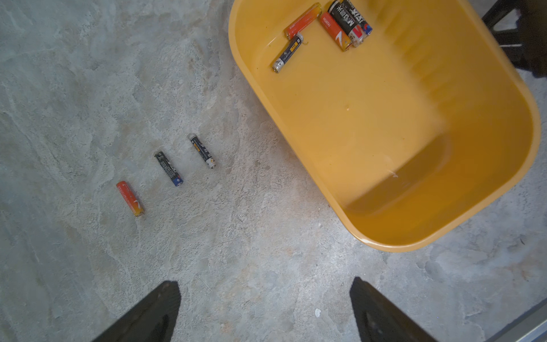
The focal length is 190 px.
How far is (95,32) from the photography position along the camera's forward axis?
0.753ft

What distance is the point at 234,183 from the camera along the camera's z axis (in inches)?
8.76

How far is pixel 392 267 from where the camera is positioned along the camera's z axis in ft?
0.695

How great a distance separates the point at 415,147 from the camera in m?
0.205

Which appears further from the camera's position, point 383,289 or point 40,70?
point 40,70

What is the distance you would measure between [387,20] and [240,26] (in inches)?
6.02

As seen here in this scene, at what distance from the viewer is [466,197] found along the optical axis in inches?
5.98

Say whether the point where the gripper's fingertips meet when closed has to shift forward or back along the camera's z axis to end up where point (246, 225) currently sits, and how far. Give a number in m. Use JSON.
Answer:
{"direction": "forward", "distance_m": 0.127}

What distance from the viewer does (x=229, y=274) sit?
0.736 feet

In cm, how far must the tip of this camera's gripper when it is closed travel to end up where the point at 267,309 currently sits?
15.7

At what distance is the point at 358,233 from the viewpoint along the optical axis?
16.0 cm

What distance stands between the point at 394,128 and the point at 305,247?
156mm

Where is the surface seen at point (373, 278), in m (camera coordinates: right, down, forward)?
(0.119, 0.105, 0.213)

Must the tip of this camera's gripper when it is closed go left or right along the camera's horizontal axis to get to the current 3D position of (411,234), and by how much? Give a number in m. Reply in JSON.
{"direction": "right", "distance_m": 0.118}

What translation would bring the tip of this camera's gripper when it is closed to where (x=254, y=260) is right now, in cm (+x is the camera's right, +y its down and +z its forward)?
(-1.4, 4.0, 12.7)

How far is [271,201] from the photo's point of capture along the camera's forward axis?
0.721 feet

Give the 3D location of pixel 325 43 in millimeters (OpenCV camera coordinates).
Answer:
(64, -136, 208)

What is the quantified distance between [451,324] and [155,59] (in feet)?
1.433

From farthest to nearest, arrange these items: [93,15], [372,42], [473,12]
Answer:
1. [93,15]
2. [372,42]
3. [473,12]

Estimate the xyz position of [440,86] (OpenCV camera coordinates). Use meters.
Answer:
(0.170, -0.084, 0.188)

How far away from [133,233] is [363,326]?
0.252 m

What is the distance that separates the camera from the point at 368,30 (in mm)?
200

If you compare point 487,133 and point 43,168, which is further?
point 43,168

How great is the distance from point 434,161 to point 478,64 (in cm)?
8.4

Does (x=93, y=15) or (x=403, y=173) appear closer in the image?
(x=403, y=173)

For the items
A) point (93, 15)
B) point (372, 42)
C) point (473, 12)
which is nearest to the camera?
point (473, 12)

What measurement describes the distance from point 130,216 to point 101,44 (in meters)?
0.197
